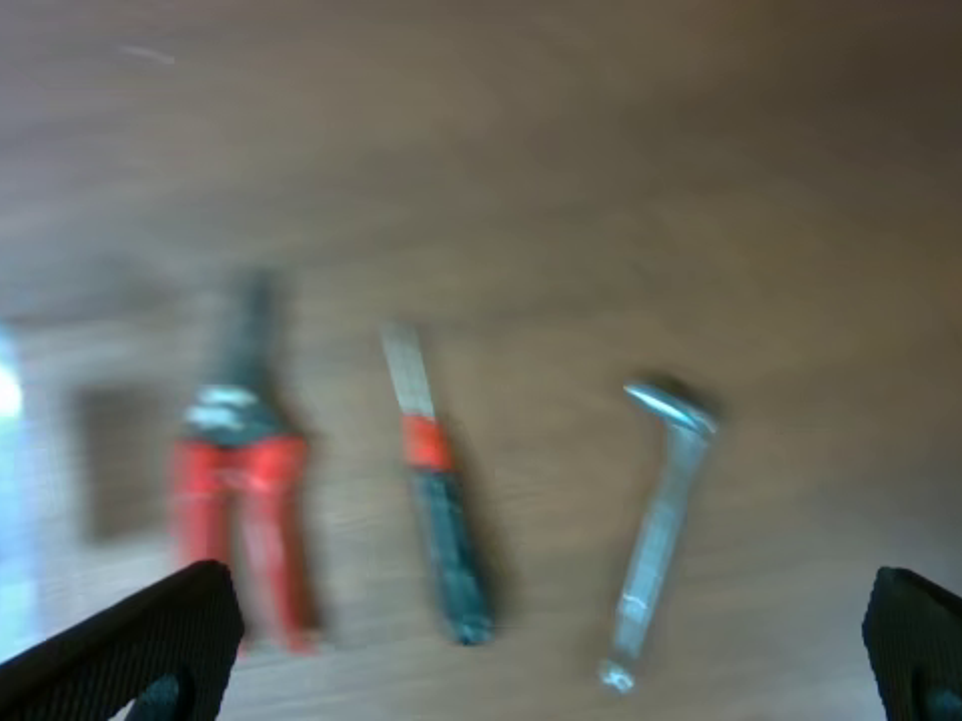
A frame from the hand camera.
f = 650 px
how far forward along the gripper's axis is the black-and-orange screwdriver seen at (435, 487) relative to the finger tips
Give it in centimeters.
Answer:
16.1 cm
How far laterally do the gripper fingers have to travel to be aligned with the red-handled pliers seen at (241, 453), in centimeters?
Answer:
left by 14.0 cm
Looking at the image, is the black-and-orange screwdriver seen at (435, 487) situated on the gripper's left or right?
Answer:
left
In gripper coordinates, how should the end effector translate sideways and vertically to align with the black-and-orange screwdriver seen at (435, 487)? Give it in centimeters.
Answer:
left by 5.2 cm / down by 9.7 cm
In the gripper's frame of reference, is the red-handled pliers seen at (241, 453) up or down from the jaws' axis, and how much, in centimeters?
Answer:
down by 8.7 cm
